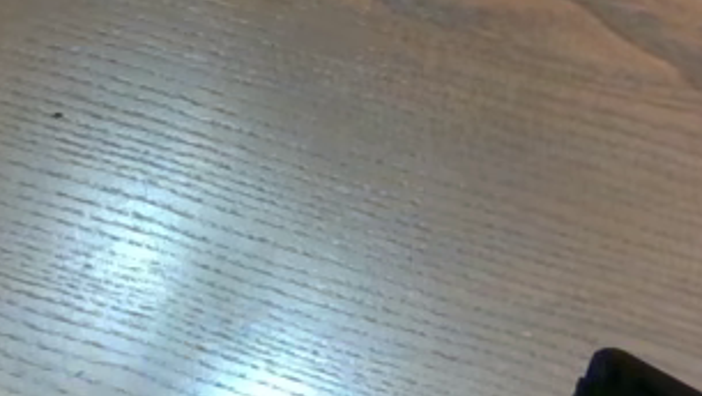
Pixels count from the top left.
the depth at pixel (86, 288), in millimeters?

231 millimeters.

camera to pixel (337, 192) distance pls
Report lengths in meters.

0.226 meters.

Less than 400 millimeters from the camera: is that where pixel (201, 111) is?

Yes.

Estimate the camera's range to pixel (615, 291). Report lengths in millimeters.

242 millimeters.

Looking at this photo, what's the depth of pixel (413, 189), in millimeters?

228 millimeters.

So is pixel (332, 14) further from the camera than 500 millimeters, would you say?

No.

